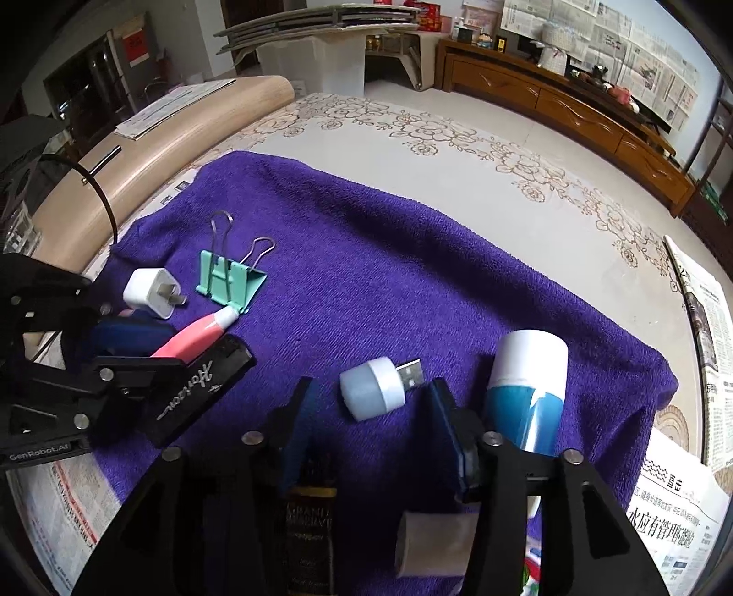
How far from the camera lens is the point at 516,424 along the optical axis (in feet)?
0.287

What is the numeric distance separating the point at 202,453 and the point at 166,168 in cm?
32.7

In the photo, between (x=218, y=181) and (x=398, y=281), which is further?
(x=218, y=181)

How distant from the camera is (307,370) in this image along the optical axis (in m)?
0.132

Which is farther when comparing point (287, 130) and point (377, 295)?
point (287, 130)

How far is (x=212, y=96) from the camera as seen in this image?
27.6 centimetres

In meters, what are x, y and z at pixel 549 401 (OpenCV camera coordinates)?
(0.068, 0.034, 0.089)

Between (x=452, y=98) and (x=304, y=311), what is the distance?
1.827 m

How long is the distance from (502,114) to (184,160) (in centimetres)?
170.6

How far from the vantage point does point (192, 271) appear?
16.4 centimetres

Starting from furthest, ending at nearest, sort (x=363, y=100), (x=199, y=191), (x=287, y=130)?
(x=363, y=100) > (x=287, y=130) > (x=199, y=191)

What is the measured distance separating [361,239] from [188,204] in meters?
0.134

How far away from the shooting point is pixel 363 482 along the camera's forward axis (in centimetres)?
10.7

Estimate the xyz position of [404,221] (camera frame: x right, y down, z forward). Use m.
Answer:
(0.017, -0.048, 0.143)

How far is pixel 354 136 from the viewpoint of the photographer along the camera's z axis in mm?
251

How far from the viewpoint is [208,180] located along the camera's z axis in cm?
17.1

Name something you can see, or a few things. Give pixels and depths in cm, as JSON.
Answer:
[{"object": "white block", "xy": [435, 543], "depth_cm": 7.3}, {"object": "pink tube", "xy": [202, 328], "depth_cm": 13.0}, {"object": "small white USB light", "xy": [378, 388], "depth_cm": 10.8}, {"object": "dark Grand Reserve stick", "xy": [309, 518], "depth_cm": 9.1}]

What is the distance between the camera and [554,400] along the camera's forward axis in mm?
90
